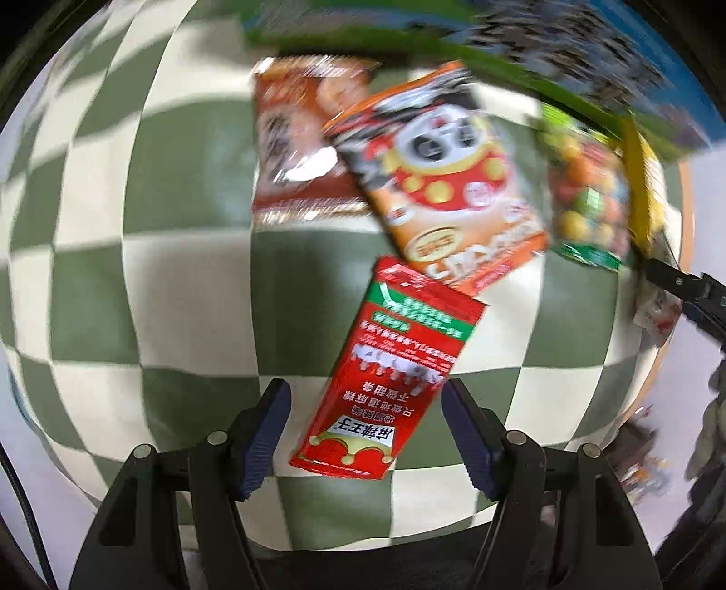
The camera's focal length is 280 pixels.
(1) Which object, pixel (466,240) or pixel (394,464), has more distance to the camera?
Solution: That would be pixel (394,464).
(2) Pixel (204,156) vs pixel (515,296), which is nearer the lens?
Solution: Looks like pixel (204,156).
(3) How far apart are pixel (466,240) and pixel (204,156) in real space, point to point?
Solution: Around 13.4cm, point to point.
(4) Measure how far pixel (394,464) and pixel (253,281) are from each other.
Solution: Just about 14.1cm.
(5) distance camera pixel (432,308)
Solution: Its depth is about 12.9cm.
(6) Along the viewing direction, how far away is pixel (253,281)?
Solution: Its depth is about 12.6cm.
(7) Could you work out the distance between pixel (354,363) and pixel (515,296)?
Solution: Best guess: 10.0cm.
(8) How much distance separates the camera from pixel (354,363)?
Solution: Depth: 13.3cm.
